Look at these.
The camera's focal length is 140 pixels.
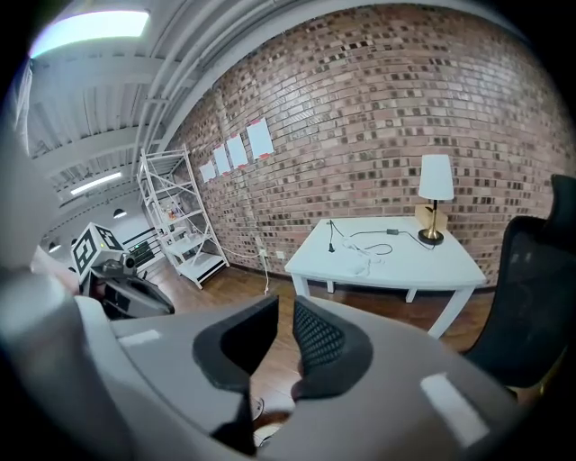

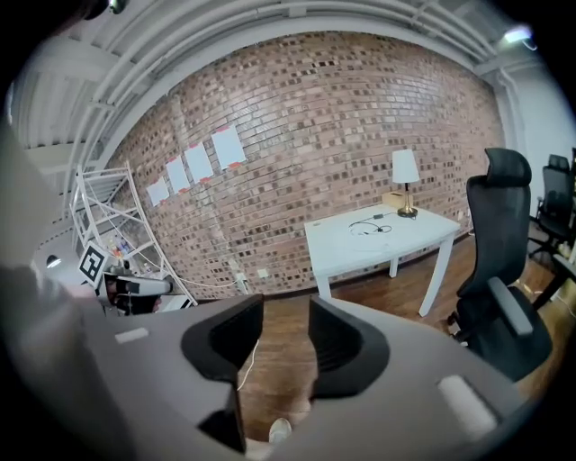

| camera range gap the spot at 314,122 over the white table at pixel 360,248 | 0.8 ft |
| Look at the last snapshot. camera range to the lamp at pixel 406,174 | 1.8 ft |
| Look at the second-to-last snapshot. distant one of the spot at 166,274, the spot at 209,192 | the spot at 166,274 |
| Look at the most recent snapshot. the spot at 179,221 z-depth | 3.7 ft |
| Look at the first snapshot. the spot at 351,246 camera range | 1.9 ft |
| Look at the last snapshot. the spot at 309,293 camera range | 4.3 ft |
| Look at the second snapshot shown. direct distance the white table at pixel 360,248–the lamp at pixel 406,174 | 1.7 ft |
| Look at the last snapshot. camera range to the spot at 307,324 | 3.3 ft |
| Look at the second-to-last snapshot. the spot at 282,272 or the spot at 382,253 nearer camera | the spot at 382,253 |
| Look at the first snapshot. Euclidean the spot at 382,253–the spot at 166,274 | 11.9 ft |
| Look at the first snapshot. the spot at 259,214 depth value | 4.4 ft |
